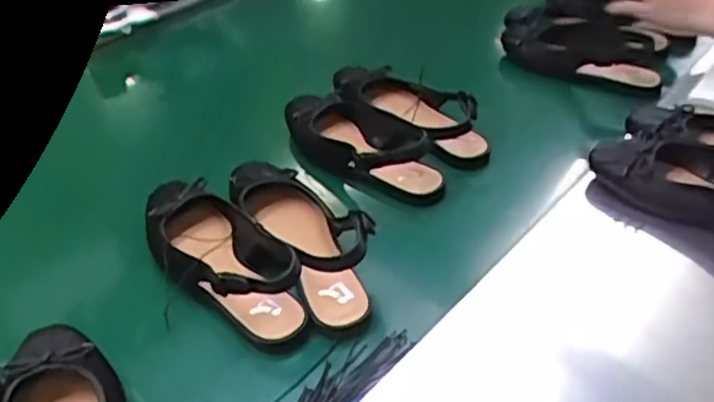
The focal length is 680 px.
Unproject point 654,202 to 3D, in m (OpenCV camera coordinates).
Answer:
(0.294, 0.002, 0.673)

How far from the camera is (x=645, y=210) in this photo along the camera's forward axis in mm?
676

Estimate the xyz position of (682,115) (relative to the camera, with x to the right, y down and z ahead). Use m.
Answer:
(0.346, -0.090, 0.723)

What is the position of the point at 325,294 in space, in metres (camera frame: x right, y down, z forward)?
(-0.030, 0.091, 0.659)

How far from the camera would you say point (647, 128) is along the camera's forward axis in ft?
2.431

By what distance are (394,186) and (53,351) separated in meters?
0.407

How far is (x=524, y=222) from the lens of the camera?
1.141 metres

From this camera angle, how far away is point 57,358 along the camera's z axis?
0.573 meters

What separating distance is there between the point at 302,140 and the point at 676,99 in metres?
0.457

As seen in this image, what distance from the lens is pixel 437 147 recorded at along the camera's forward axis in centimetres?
86.1

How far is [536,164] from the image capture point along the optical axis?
0.981m

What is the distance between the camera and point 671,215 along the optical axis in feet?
2.171

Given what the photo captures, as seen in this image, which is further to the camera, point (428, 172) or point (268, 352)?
point (428, 172)

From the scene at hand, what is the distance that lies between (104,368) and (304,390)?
175 mm

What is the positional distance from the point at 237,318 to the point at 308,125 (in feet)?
0.993

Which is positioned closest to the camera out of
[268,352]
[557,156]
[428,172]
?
[268,352]

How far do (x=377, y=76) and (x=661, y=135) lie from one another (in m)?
0.418

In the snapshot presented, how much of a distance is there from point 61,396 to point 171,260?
166mm

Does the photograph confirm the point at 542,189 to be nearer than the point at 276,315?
No

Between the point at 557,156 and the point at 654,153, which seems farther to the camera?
the point at 557,156

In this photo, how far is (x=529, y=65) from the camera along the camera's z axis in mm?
1166

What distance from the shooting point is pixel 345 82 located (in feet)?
3.093

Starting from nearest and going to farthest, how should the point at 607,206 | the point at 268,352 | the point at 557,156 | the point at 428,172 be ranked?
the point at 268,352
the point at 607,206
the point at 428,172
the point at 557,156
